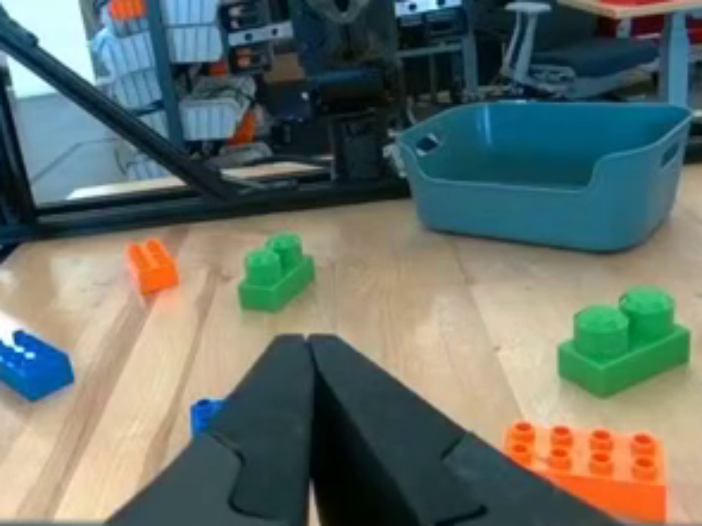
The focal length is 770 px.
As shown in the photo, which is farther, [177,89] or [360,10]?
[177,89]

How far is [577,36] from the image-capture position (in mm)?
3643

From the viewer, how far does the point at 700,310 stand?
49.1cm

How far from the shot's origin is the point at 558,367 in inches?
17.68

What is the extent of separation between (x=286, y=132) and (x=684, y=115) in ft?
10.369

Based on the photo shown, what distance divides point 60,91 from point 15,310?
244mm

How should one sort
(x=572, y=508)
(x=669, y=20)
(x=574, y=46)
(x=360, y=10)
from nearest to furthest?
(x=572, y=508)
(x=360, y=10)
(x=669, y=20)
(x=574, y=46)

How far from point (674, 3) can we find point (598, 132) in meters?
1.938

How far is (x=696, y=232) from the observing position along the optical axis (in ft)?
1.960

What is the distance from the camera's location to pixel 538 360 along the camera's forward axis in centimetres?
45.6

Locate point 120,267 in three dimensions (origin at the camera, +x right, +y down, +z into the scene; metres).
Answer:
(-0.203, 0.005, 0.656)

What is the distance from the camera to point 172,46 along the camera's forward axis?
2.826m

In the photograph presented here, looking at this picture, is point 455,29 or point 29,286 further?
point 455,29

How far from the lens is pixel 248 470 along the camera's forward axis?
66mm

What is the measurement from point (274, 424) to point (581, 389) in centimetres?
37.6

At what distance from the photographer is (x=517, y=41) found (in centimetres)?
360.8

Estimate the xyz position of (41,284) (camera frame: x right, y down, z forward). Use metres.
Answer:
(-0.269, 0.019, 0.638)

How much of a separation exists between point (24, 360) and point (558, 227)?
38.0cm

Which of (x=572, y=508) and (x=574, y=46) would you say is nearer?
(x=572, y=508)

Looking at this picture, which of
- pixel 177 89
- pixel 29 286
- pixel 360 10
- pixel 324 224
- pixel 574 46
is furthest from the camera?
pixel 574 46

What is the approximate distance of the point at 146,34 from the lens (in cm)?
278.9

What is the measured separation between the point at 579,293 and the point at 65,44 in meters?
4.491

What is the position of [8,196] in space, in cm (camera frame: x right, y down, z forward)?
(-35.1, -6.8, 74.6)
